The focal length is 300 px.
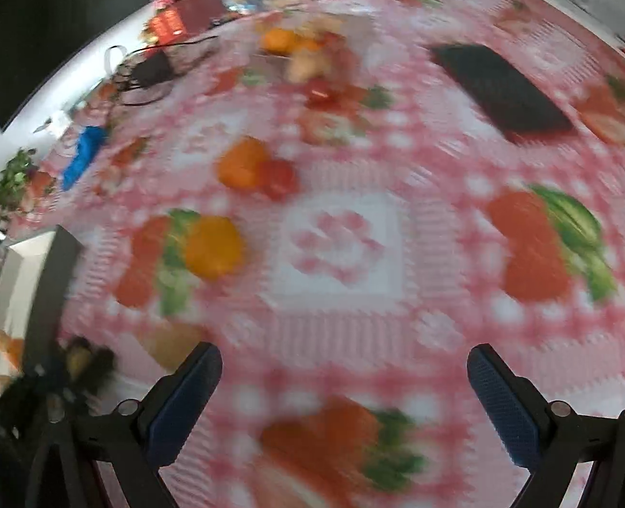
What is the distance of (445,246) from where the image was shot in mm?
144

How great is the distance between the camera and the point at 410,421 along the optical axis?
109mm

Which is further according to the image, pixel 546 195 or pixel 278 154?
pixel 278 154

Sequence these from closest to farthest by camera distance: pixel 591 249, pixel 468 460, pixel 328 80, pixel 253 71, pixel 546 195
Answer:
pixel 468 460 → pixel 591 249 → pixel 546 195 → pixel 328 80 → pixel 253 71

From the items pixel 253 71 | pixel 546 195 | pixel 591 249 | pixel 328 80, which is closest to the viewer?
pixel 591 249

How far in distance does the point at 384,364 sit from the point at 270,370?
5.4 centimetres

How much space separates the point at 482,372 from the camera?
3.40 inches

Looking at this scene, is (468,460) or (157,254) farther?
(157,254)

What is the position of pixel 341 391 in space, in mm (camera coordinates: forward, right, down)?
(123, 12, 62)

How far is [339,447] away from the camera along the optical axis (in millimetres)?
110

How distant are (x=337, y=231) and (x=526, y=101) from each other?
195mm

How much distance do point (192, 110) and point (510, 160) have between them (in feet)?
1.033

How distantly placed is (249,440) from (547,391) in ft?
0.476

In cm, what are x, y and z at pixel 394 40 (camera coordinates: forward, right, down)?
(27.7, 9.1, -25.7)

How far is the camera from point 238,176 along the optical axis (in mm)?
176

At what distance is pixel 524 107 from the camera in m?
0.169

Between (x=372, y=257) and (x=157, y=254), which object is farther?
(x=157, y=254)

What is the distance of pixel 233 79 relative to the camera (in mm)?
303

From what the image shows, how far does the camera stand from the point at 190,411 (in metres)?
0.081

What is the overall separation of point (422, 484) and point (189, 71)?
0.533 meters

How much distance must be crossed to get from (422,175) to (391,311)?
3.51 inches

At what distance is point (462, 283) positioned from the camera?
0.132 metres

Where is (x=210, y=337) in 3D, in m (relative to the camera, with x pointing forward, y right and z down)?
(0.152, -0.057, 0.045)
